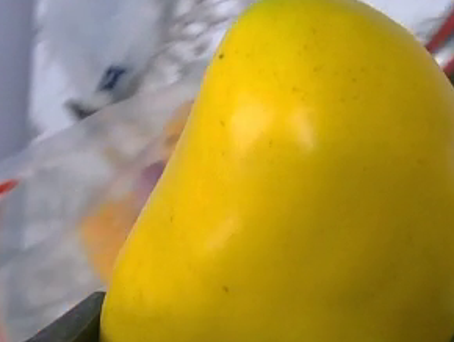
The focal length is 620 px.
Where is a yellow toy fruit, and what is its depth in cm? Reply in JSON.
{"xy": [296, 240], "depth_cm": 9.1}
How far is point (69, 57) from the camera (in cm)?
60.7
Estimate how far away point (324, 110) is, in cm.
8.6
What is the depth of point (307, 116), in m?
0.086
